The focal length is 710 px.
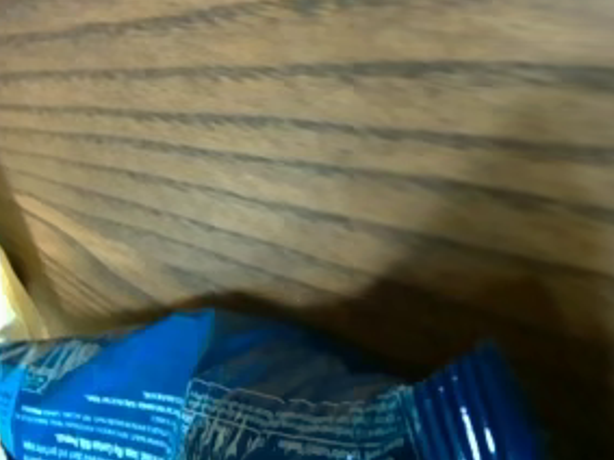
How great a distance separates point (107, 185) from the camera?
6.04 inches

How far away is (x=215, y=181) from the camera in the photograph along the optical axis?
0.121 metres

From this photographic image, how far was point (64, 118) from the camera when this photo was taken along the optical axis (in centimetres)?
15.3

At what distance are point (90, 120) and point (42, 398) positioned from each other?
5.8 cm

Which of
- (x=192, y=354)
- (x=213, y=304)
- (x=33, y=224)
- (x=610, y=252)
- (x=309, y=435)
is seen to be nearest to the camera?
(x=610, y=252)

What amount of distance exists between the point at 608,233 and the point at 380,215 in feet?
0.105

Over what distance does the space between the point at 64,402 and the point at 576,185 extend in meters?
0.110

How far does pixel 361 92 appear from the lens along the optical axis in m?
0.087

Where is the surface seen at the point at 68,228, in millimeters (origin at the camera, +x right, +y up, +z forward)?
(-60, 0, 182)

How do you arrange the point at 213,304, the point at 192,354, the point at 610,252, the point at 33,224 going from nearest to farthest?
the point at 610,252 < the point at 192,354 < the point at 213,304 < the point at 33,224

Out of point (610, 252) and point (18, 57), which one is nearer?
point (610, 252)

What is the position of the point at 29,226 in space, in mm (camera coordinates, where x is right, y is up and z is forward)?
(-78, 1, 203)

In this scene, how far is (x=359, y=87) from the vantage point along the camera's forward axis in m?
0.087

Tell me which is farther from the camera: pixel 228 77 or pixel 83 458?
pixel 83 458

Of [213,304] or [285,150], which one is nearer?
[285,150]

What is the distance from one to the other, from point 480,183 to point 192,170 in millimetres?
60

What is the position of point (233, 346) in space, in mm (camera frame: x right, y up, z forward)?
(-12, -20, 118)

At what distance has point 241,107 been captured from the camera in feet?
0.348

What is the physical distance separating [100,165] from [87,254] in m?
0.038

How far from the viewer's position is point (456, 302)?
0.092 m

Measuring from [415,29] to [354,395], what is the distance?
4.8 centimetres

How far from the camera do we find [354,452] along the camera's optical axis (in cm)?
8.7

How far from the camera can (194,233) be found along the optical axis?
135mm
